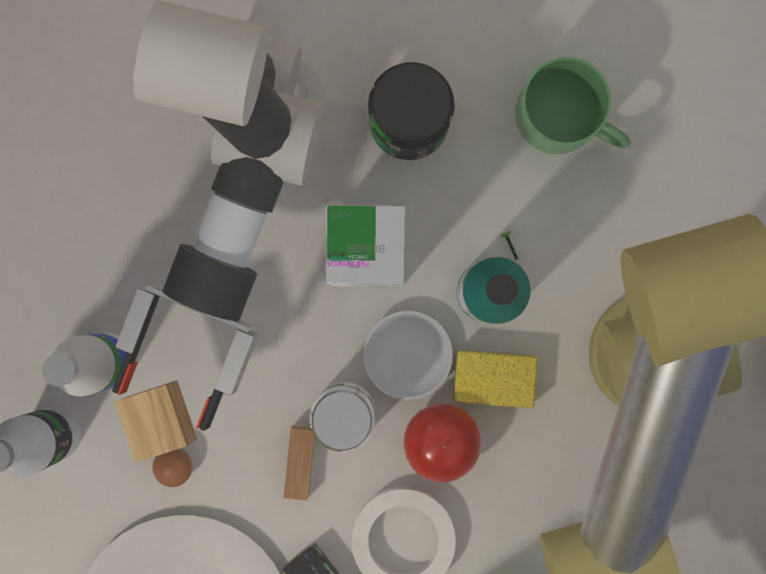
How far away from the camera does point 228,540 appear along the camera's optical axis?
1.495 m

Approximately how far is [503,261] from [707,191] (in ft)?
0.940

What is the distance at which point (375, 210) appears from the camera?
1.305 metres

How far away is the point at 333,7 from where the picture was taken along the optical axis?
1517 millimetres

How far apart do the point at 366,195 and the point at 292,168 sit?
213 mm

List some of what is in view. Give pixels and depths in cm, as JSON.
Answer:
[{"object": "bottle", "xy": [84, 363], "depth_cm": 132.4}, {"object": "bowl", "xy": [408, 355], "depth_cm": 150.7}]

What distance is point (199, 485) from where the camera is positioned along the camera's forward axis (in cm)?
150.9

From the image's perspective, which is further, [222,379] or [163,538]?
[163,538]

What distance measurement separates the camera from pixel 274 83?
1371 millimetres

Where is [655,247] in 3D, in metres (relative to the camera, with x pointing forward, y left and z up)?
(1.158, -0.227, 0.033)

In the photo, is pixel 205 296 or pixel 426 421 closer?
pixel 205 296

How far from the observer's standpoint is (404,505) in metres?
1.484

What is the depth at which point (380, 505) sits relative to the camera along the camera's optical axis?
1484 mm

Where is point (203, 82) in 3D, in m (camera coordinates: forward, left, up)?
(1.087, 0.141, 0.160)

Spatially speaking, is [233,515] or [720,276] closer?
[720,276]

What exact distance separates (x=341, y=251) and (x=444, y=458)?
10.50 inches

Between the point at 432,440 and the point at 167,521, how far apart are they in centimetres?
30.4

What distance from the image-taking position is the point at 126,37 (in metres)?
1.517
